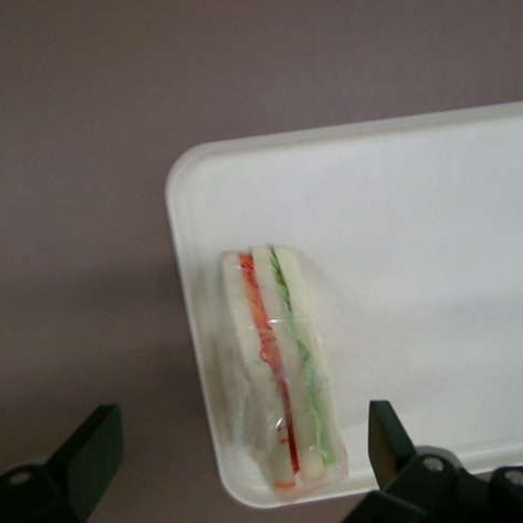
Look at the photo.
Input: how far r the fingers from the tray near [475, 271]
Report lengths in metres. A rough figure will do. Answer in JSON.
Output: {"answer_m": 0.20}
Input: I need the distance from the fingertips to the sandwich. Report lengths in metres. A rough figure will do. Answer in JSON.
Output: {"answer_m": 0.08}
